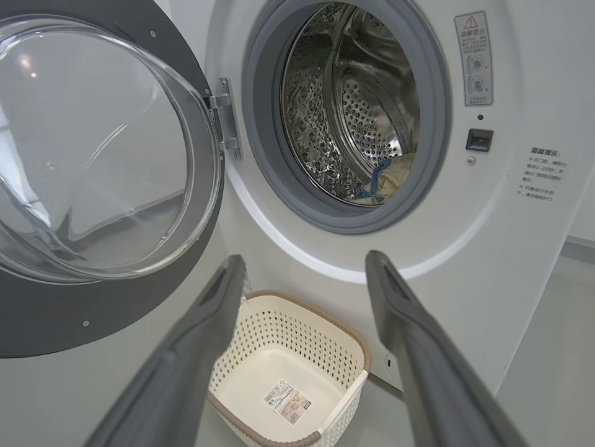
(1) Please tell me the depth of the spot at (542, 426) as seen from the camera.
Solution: 488 mm, roughly.
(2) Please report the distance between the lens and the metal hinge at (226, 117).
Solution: I'd say 530 mm.
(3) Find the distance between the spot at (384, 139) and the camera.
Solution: The spot at (384, 139) sits about 698 mm away.
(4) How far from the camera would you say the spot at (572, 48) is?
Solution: About 216 mm from the camera.
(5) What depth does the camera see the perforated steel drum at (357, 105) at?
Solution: The camera is 696 mm from the perforated steel drum at (357, 105).
